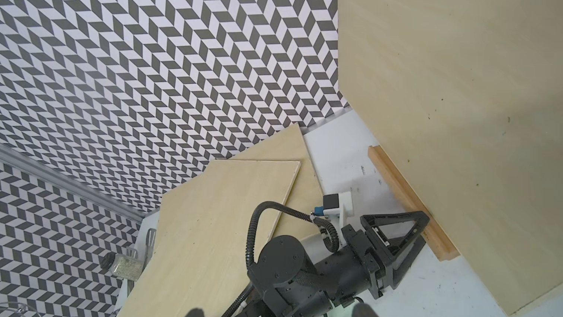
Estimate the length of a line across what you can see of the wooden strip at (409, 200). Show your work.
True span ≈ 19.8 cm
Endpoints: (372, 146), (450, 258)
Span in pixels = √((450 - 372)² + (258 - 146)²) = 136 px
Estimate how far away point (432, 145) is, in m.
0.269
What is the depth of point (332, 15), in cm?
45.2
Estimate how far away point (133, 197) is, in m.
0.857
